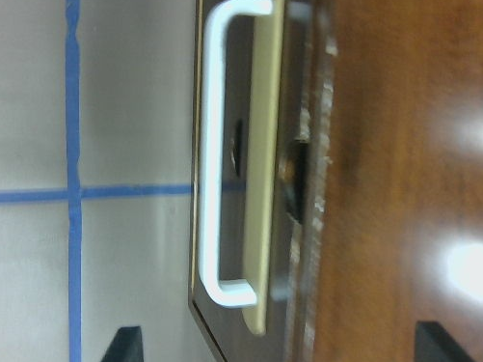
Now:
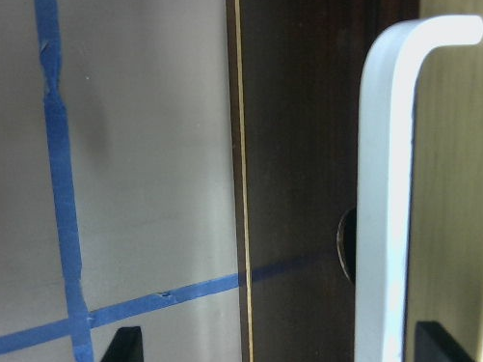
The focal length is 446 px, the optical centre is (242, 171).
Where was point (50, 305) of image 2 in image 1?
[56, 176]
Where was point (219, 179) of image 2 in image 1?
[182, 111]
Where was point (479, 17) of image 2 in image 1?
[270, 0]
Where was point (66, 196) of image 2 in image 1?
[73, 105]
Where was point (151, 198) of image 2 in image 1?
[131, 116]
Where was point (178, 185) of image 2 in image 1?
[151, 111]
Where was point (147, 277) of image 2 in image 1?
[124, 171]
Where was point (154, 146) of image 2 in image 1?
[136, 81]
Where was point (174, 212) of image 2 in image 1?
[147, 130]
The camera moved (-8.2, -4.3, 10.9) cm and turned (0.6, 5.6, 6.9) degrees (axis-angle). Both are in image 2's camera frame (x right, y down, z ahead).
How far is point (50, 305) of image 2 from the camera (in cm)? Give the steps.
Match in image 1: (56, 176)
Lens distortion: small
With the camera's turn undone = (56, 176) rotated by (-0.6, -5.6, -6.9) degrees = (5, 207)
Disparity in y = 207 − 305 = -98 px
Pixels from centre = 207 − 171 = 36 px
Depth = (focal length × move down − pixels from centre × move ahead) / disparity = (446 × (-4.3) − 36 × 10.9) / (-98) = (-1917.8 − 392.4) / (-98) = -2310.2 / (-98) = 23.6 cm
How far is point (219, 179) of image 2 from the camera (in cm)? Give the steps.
Match in image 1: (182, 111)
Lens distortion: small
With the camera's turn undone = (182, 111) rotated by (-0.6, -5.6, -6.9) degrees = (130, 125)
Disparity in x = 130 − 219 = -89 px
Pixels from centre = 130 − 242 = -112 px
Depth = (focal length × move right − pixels from centre × move ahead) / disparity = (446 × (-8.2) − (-112) × 10.9) / (-89) = (-3657.2 − (-1220.8)) / (-89) = -2436.4 / (-89) = 27.4 cm
